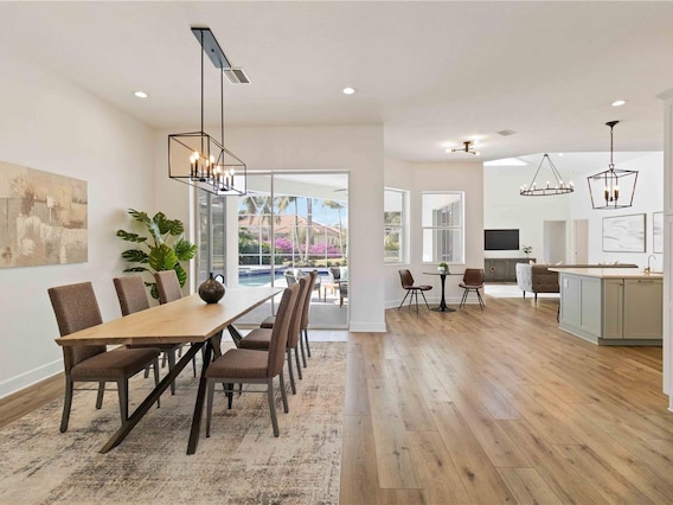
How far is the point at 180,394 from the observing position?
3130 millimetres

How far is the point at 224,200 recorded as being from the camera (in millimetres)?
6270

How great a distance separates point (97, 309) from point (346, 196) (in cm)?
346

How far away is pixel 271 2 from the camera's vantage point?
8.62ft

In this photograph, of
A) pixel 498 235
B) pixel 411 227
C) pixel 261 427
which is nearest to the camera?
pixel 261 427

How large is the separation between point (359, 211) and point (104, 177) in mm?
3198

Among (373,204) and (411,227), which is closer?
(373,204)

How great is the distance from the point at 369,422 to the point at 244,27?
10.2 feet

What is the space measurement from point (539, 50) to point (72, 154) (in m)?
4.68

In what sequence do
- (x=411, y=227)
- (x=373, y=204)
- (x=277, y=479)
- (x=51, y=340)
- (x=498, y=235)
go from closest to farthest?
(x=277, y=479) < (x=51, y=340) < (x=373, y=204) < (x=411, y=227) < (x=498, y=235)

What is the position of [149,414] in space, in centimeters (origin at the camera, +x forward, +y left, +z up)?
(275, 136, -119)

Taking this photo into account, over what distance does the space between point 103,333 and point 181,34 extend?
2402mm

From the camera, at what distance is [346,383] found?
11.0ft

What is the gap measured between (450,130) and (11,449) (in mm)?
5811

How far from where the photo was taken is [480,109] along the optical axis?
468 centimetres

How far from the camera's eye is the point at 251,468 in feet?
6.80

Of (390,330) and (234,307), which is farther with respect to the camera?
(390,330)

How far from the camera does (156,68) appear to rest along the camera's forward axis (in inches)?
142

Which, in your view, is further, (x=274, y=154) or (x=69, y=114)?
(x=274, y=154)

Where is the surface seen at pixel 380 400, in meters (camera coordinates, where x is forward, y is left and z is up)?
(2.98, -0.36, -1.19)

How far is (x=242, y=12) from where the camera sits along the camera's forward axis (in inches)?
108

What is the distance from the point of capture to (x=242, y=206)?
5824 mm

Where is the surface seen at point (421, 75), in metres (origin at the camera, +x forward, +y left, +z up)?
(3.71, -0.86, 1.78)
